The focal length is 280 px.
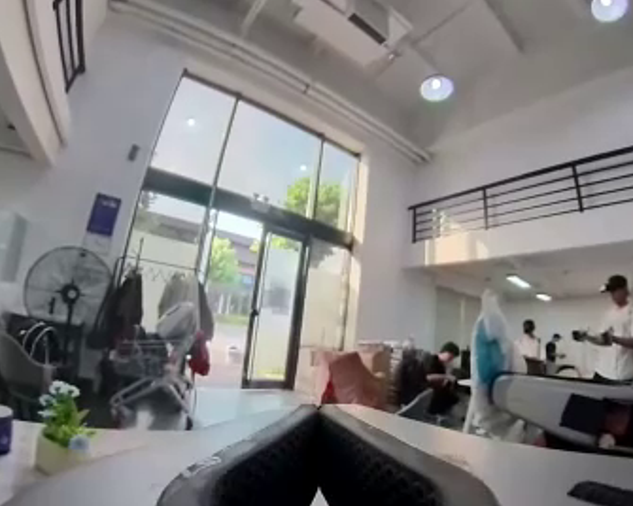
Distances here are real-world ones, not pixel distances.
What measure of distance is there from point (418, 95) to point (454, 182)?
2.068 metres

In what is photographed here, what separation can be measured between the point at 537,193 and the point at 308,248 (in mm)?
3893

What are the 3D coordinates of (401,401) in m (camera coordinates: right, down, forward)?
(1.271, 2.197, 3.855)

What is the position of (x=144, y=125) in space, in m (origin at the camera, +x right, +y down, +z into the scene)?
(-2.211, -1.672, 3.207)

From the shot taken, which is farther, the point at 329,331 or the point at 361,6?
the point at 329,331

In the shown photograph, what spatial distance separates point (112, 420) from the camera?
195.1cm

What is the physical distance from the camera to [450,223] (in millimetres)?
5124

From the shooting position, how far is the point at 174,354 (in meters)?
2.465

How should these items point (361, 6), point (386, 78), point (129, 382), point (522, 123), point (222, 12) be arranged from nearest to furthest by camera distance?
point (129, 382) < point (361, 6) < point (222, 12) < point (522, 123) < point (386, 78)

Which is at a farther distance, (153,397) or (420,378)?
(420,378)

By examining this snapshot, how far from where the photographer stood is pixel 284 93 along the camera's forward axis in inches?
174.56

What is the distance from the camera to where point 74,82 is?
8.723 ft

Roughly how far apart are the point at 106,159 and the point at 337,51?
429.1 cm

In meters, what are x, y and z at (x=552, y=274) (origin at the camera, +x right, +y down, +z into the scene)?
(4.556, 0.382, 4.618)

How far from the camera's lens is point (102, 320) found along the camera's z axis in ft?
8.621

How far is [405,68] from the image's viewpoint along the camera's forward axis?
4925 millimetres

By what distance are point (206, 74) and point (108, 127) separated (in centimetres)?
178.5

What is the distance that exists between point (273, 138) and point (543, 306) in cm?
748.9

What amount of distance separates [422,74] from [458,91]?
984 mm

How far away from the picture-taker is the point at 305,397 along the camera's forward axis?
3.736 metres

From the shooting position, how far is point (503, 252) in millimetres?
4123

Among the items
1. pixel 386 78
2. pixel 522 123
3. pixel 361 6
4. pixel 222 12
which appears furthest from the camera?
pixel 386 78

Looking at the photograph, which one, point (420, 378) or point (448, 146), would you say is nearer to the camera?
point (420, 378)
